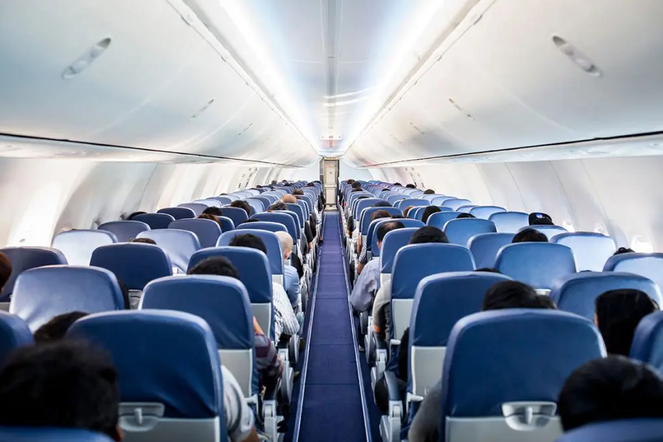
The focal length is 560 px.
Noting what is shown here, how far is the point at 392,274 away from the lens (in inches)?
160

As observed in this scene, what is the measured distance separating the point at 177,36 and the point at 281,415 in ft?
9.31

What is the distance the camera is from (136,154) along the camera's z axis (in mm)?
6865

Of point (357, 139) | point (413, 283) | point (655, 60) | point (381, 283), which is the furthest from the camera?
point (357, 139)

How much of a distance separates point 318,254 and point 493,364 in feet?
40.1

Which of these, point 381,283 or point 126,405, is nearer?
point 126,405

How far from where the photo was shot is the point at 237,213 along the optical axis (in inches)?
353

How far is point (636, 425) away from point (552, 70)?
313 cm

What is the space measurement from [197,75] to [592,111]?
3.28m

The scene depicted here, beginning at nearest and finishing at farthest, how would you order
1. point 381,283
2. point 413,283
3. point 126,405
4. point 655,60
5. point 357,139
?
point 126,405 → point 655,60 → point 413,283 → point 381,283 → point 357,139

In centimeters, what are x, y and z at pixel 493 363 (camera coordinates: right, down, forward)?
(59, 52, 204)

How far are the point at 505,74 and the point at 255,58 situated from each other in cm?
288

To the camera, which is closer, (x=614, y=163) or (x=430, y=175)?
(x=614, y=163)

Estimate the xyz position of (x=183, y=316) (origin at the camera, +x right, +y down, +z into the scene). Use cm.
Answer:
(-54, 35, 204)

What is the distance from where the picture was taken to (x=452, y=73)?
5468 millimetres

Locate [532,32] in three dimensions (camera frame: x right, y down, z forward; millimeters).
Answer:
(1226, -1145, 3404)

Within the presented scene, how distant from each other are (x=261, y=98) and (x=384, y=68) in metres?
1.89

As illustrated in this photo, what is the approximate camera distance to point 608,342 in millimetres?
2616

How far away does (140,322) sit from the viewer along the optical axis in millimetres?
2024

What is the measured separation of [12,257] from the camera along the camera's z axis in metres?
4.47

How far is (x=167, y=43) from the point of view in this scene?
3867 millimetres

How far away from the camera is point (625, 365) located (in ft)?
4.34

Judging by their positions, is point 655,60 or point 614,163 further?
point 614,163
